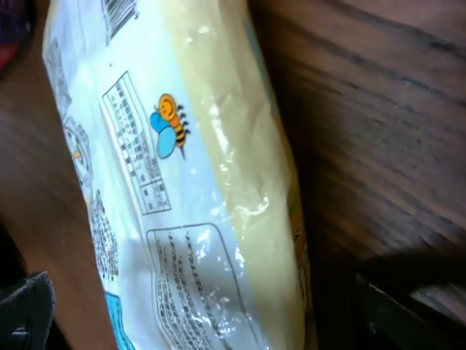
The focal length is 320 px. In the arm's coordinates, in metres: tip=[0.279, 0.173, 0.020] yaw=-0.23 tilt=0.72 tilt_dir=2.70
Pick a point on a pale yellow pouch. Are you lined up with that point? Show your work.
Pale yellow pouch: at (194, 175)
Spot straight below the gripper: (199, 289)
Gap right in the image: about 0.003 m
Gap up in the image: about 0.038 m
Image right, in the arm's axes = (cos(yaw), sin(yaw)) = (cos(-0.23), sin(-0.23)) = (0.974, -0.228)
Image up, in the arm's axes = (-sin(yaw), cos(yaw)) = (0.228, 0.974)
Move = gap right * image right + gap up * image up = 0.003 * (0.974, -0.228) + 0.038 * (0.228, 0.974) = (0.012, 0.036) m
New position = tip + move = (0.279, 0.173) + (0.012, 0.036) = (0.291, 0.209) m
Length of the move = sqrt(0.012^2 + 0.036^2) = 0.038 m
Lined up (within 0.02 m)? 0.038 >= 0.02, so no
